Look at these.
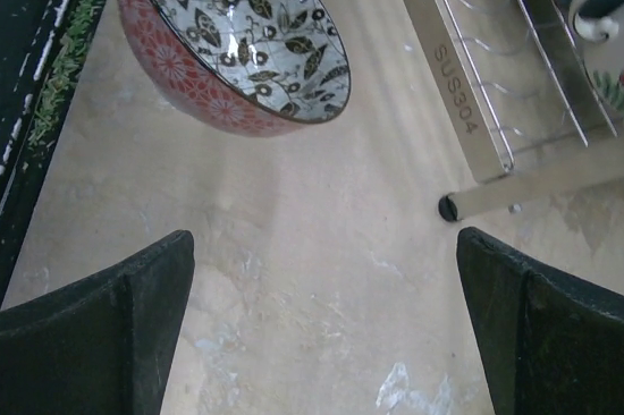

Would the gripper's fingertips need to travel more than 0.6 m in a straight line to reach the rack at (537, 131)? no
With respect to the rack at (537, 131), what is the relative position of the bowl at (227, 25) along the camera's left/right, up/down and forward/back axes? left: 0.249 m, then up: 0.036 m, then back: 0.167 m
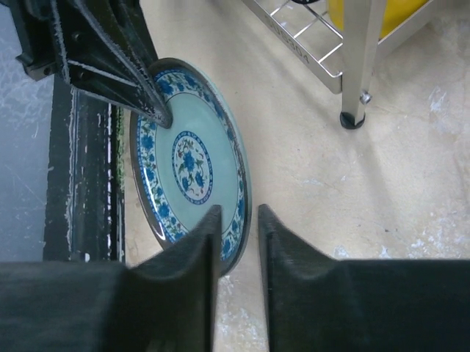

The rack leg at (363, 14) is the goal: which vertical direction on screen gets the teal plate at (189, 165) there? up
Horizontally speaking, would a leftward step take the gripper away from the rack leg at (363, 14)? yes
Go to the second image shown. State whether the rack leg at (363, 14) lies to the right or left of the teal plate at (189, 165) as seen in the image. right
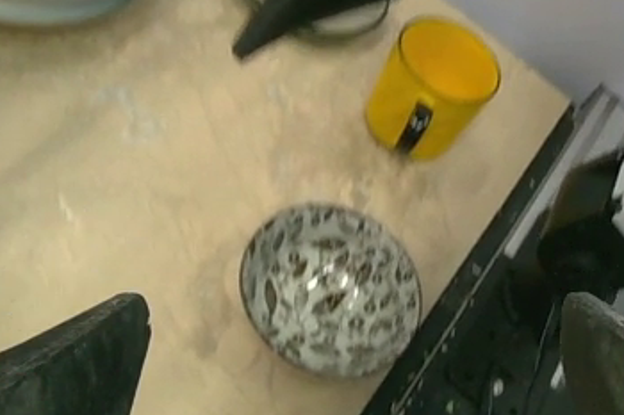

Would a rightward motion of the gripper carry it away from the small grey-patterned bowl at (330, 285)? yes
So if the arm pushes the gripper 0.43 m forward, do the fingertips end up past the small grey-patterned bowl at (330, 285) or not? yes
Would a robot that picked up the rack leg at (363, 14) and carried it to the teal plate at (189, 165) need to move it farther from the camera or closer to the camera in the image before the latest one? farther
